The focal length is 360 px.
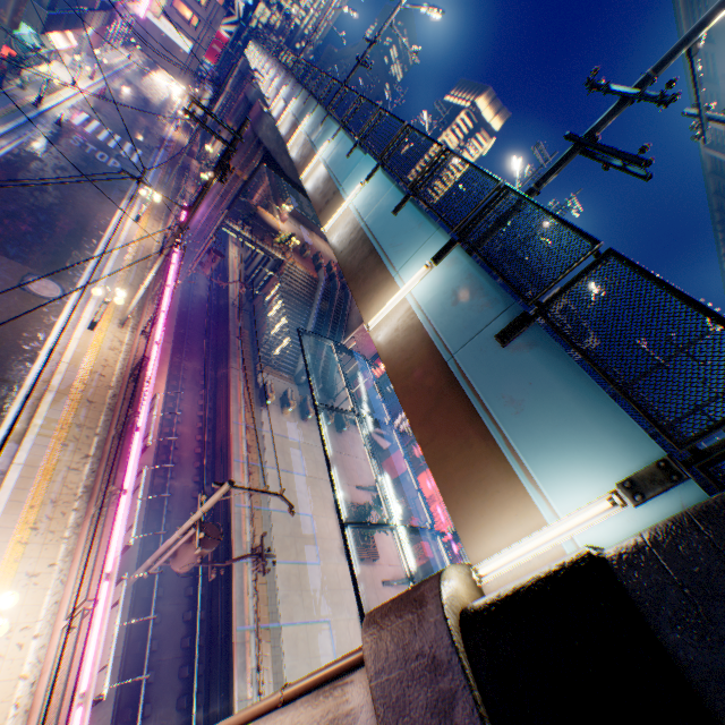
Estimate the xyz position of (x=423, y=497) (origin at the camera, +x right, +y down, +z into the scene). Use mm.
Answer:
(3597, 8035, 21516)

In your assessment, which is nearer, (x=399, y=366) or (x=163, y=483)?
(x=399, y=366)

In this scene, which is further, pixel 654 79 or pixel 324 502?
pixel 324 502

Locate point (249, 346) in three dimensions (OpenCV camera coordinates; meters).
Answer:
(-10.04, -1.46, 32.28)

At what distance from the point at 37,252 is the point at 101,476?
11.3 m

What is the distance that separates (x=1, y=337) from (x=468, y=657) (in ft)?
52.6

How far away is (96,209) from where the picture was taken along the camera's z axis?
66.7 ft

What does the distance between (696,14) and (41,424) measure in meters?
29.2

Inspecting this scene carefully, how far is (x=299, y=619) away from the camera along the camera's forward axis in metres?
18.8

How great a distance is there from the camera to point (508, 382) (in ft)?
16.9

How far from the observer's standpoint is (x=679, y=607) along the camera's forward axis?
2.75 meters

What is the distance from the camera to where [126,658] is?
568 inches

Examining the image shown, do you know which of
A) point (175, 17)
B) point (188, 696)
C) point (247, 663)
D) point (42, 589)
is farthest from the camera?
point (175, 17)

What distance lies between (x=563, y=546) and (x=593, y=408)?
1.59m

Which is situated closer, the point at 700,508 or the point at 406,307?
the point at 700,508

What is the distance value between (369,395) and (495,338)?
33.3 meters

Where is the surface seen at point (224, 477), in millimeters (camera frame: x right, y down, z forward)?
(-8430, 7043, 22203)

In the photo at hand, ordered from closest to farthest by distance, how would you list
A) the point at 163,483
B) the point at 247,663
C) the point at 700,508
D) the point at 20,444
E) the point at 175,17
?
the point at 700,508
the point at 20,444
the point at 247,663
the point at 163,483
the point at 175,17

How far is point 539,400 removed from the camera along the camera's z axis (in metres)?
4.73

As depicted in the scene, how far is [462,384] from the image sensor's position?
570 centimetres

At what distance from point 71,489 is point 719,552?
44.6ft

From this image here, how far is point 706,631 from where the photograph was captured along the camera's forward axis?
2.61 meters

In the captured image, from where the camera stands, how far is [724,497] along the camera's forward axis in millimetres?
2867
